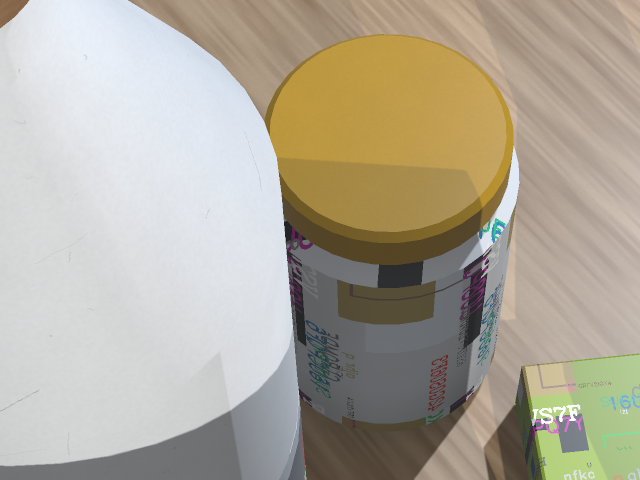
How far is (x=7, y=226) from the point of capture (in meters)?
0.236

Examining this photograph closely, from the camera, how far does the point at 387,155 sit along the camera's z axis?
422 millimetres

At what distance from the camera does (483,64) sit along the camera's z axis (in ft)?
1.899

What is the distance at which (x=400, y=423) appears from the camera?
499 mm

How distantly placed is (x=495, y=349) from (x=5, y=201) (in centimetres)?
30.8

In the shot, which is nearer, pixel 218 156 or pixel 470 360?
pixel 218 156

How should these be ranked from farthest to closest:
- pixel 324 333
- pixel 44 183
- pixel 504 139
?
pixel 324 333 > pixel 504 139 > pixel 44 183

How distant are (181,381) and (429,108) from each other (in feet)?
0.604

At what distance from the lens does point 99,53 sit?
238 mm

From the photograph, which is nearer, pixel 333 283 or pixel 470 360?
pixel 333 283

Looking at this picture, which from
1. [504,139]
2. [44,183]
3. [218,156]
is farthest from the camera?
[504,139]

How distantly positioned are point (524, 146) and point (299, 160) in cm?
15.8

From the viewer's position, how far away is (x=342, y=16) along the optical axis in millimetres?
591

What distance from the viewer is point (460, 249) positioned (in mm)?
427

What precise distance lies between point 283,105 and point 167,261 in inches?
7.19

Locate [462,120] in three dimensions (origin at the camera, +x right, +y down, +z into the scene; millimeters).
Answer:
(36, -31, 427)

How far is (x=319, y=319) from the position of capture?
0.452m

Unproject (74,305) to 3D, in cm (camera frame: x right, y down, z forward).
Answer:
(-3.6, 1.0, 24.6)

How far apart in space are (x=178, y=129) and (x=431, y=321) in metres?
0.203

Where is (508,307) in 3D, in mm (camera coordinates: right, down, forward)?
(60, 21, 530)

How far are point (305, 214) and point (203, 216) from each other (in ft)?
0.522

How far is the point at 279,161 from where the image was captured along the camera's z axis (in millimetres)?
422

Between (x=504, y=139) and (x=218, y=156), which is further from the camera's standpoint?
(x=504, y=139)
